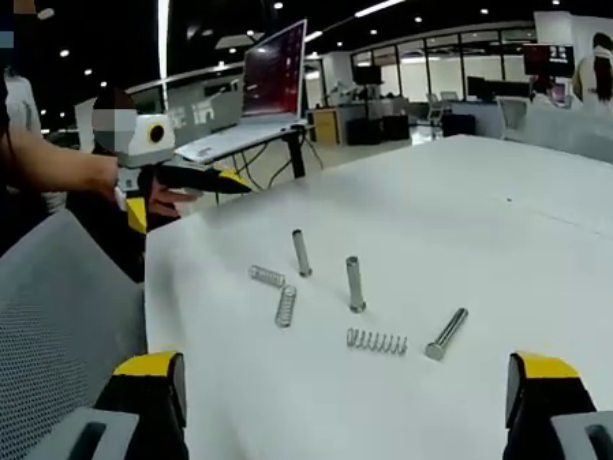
Need depth of point column 421, row 412 from the camera. Use mm. Format: JSON
Answer:
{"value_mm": 166}
Give me the depth of point column 272, row 86. Use mm. Format: JSON
Answer:
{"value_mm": 639}
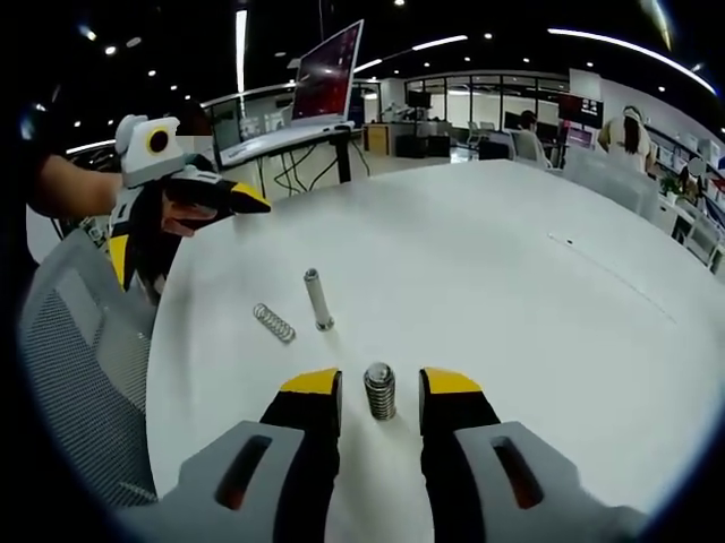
Need depth of point column 475, row 258 from the camera. Use mm. Format: JSON
Answer:
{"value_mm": 277}
Give me the depth of the sprung pin at column 380, row 391. Use mm. Format: JSON
Answer:
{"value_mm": 112}
